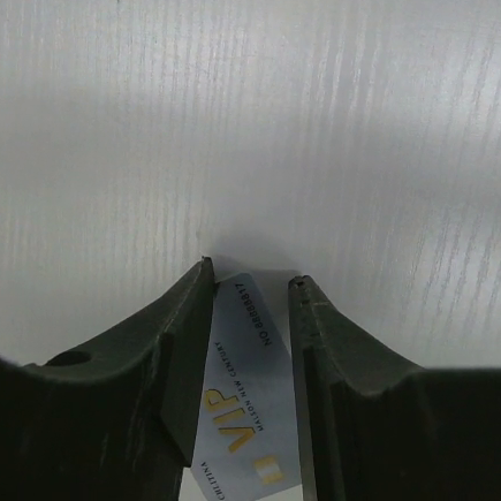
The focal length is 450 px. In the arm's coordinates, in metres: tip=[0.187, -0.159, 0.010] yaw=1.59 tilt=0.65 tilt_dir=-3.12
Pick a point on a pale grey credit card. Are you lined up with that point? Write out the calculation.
Pale grey credit card: pixel (245, 454)
Spot straight below the gripper: (256, 286)
Offset right in the image ≈ -0.005 m
Offset up in the image ≈ -0.065 m
Image right, in the arm's axes = (cos(yaw), sin(yaw)) = (cos(1.59), sin(1.59)) = (-0.019, 1.000)
Image up, in the arm's axes = (-sin(yaw), cos(yaw)) = (-1.000, -0.019)
Move = offset right × image right + offset up × image up = -0.005 × (-0.019, 1.000) + (-0.065) × (-1.000, -0.019) = (0.065, -0.004) m
Target = tip + move = (0.187, -0.159) + (0.065, -0.004) = (0.252, -0.163) m
Length of the move = √(0.065² + (-0.004)²) = 0.065 m
Lined up (within 0.02 m)? 0.065 ≥ 0.02, so no
